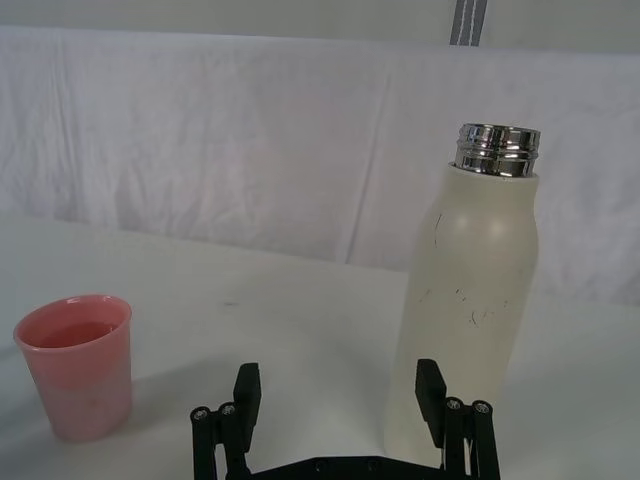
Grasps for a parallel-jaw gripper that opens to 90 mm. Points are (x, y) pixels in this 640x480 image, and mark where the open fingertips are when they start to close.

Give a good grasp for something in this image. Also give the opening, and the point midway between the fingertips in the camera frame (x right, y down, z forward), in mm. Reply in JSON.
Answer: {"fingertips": [[1, 376], [150, 336]], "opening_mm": 89, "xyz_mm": [-168, 76, 272]}

